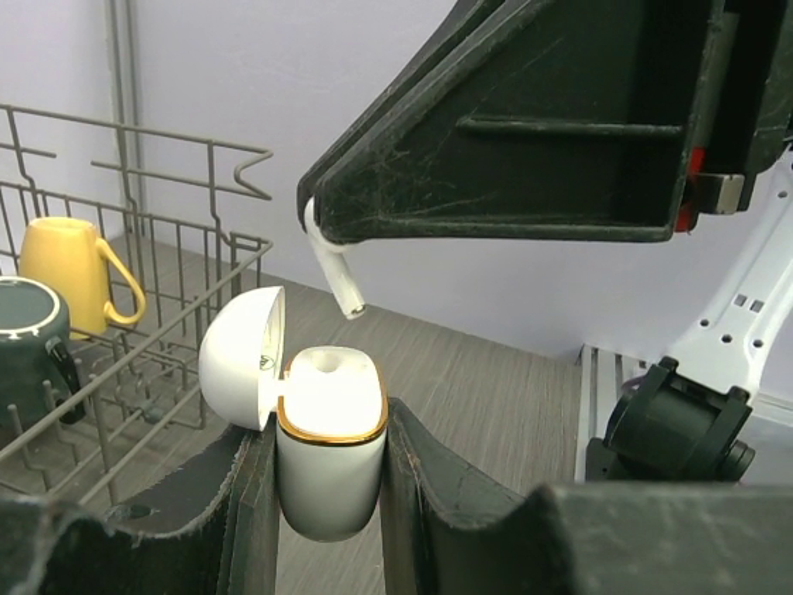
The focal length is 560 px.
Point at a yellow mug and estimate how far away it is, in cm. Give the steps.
Position in the image: (64, 250)
Edges: (32, 221), (115, 322)
Size in pixels = sqrt((115 - 32)^2 + (322 - 221)^2) = 131 px
Real size: about 11.6 cm
Depth = focal length * real size / size in pixels = 560 * 11.6 / 131 = 49.6 cm
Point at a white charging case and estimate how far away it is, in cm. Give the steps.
Position in the image: (328, 401)
Edges: (233, 299), (374, 506)
Size in pixels = sqrt((374 - 233)^2 + (506 - 299)^2) = 250 px
Real size: about 5.2 cm
Depth = focal length * real size / size in pixels = 560 * 5.2 / 250 = 11.6 cm
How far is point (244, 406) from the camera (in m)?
0.104
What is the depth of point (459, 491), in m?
0.082
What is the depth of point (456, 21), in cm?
13.9
